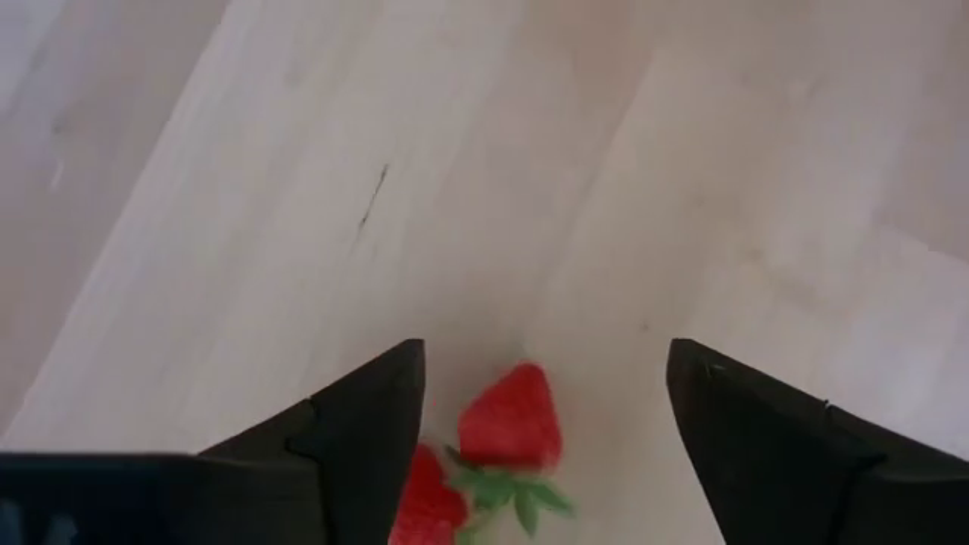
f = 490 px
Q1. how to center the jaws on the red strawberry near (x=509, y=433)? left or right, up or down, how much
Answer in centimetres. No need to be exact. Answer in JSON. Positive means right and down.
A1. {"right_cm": 0, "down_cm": 3}

